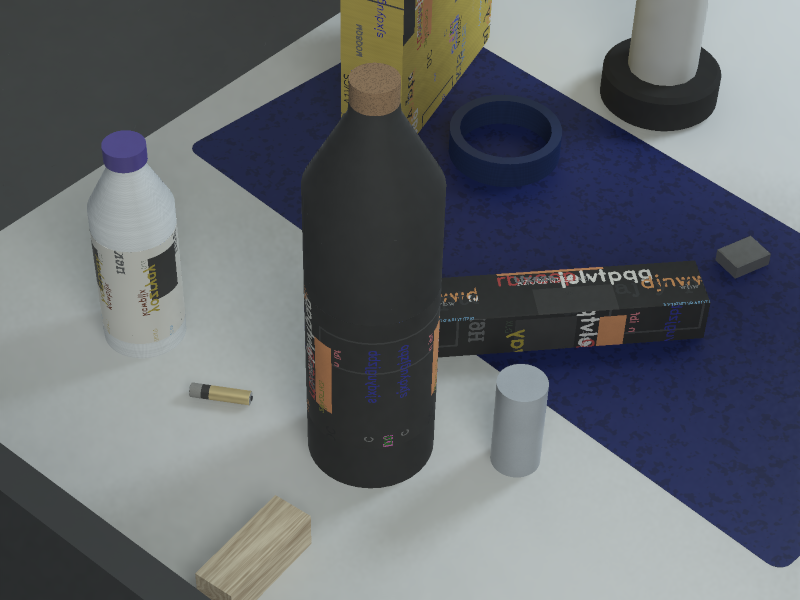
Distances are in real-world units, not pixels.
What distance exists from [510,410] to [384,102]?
0.835ft

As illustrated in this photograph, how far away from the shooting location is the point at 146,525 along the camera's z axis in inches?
44.66

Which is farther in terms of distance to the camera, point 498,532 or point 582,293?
point 582,293

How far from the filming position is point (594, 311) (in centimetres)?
123.8

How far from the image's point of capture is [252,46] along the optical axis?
9.356 feet

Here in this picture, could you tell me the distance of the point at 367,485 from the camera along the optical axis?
115.9cm

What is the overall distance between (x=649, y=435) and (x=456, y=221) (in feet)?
0.857

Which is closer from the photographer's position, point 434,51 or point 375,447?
point 375,447

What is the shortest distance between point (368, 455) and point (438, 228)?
186mm

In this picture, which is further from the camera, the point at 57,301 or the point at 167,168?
the point at 167,168

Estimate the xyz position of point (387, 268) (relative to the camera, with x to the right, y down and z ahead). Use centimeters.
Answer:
(-0.7, -1.9, 102.2)

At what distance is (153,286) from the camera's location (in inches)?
47.30

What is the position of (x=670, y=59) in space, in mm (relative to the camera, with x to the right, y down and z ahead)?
(225, -200, 1423)

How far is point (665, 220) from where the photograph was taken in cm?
136.9

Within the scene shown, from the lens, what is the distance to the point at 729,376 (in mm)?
1244

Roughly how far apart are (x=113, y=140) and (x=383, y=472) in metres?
0.288

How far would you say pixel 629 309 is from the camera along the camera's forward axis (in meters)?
1.241
